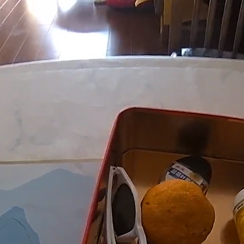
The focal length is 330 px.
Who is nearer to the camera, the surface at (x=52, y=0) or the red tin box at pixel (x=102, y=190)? Going with the red tin box at pixel (x=102, y=190).
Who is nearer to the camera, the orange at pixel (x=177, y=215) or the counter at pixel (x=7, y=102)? Going with the orange.
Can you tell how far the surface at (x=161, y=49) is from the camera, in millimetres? The surface at (x=161, y=49) sits about 2005 millimetres away.
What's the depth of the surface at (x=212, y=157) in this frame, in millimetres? 296 millimetres or so.
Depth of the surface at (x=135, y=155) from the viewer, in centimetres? Its depth is about 29.8 centimetres.
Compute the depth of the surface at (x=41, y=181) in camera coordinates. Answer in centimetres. Somewhere near 29.8 centimetres.
